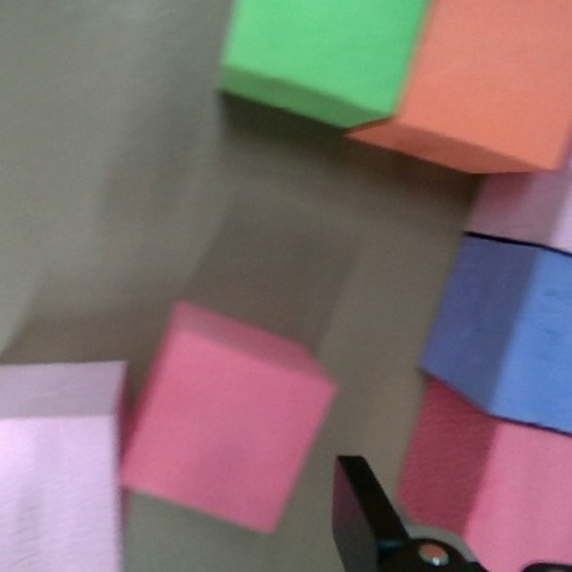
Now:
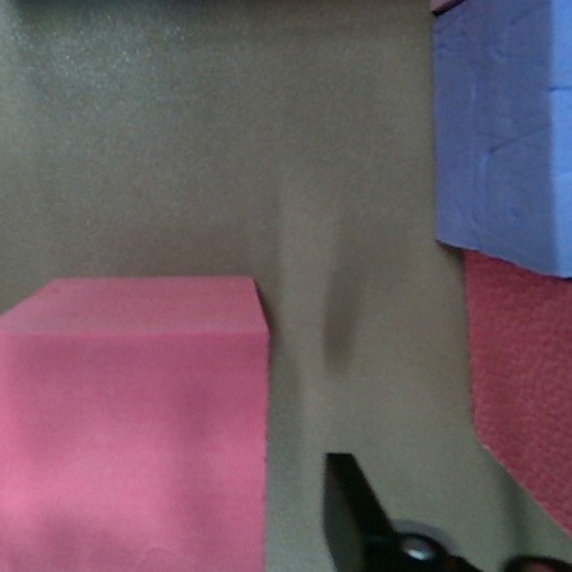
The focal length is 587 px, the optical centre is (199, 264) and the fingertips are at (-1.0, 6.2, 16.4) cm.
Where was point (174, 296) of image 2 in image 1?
[266, 343]
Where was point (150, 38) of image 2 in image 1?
[296, 178]
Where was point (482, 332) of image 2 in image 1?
[426, 430]
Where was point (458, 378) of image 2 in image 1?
[400, 453]
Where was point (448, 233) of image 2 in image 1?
[428, 364]
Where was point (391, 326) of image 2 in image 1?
[370, 406]
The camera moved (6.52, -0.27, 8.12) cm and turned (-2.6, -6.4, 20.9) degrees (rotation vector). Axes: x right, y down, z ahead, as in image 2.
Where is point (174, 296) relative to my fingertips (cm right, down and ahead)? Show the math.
Same point in image 1: (266, 343)
Lens distortion: small
With the camera's turn undone = (266, 343) rotated by (2.6, 6.4, -20.9) degrees = (351, 276)
Disparity in x = 351 - 174 = 177 px
Pixels from centre = 351 - 199 = 152 px
Depth = (focal length * move right - pixels from centre * move ahead) / disparity = (587 * 6.52 - 152 * 8.12) / 177 = (3827.24 - 1234.24) / 177 = 2593 / 177 = 14.6 cm
Right of the camera = (x - centre x) * depth / focal length = (174 - 199) * 14.6 / 587 = -0.6 cm
Down from the camera = (y - centre y) * depth / focal length = (296 - 264) * 14.6 / 587 = 0.8 cm
Offset = (right, down, depth) - fingertips = (-0.6, 0.8, 14.6) - (-1.0, 6.2, 16.4) = (0.4, -5.4, -1.8) cm
Would the fingertips close on that exact spot? no
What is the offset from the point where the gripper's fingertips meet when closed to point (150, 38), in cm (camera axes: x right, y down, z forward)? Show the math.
Same point in image 1: (296, 178)
Lens distortion: small
With the camera's turn undone = (296, 178) rotated by (2.6, 6.4, -20.9) degrees = (321, 107)
Disparity in x = 321 - 150 = 171 px
Pixels from centre = 321 - 199 = 122 px
Depth = (focal length * move right - pixels from centre * move ahead) / disparity = (587 * 6.52 - 122 * 8.12) / 171 = (3827.24 - 990.64) / 171 = 2836.6 / 171 = 16.6 cm
Right of the camera = (x - centre x) * depth / focal length = (150 - 199) * 16.6 / 587 = -1.4 cm
Down from the camera = (y - centre y) * depth / focal length = (38 - 264) * 16.6 / 587 = -6.4 cm
Offset = (right, down, depth) - fingertips = (-1.4, -6.4, 16.6) - (-1.0, 6.2, 16.4) = (-0.4, -12.6, 0.2) cm
Would the fingertips close on that exact spot? no
